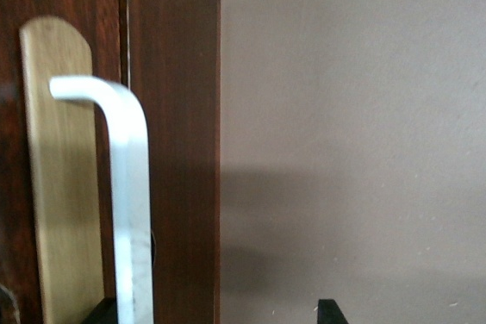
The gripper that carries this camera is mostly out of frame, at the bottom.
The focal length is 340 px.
Current distance from fingertips to the door handle at (74, 196)?
(A) 8.8 centimeters (B) 13.4 centimeters (C) 3.8 centimeters (D) 5.8 centimeters
(A)
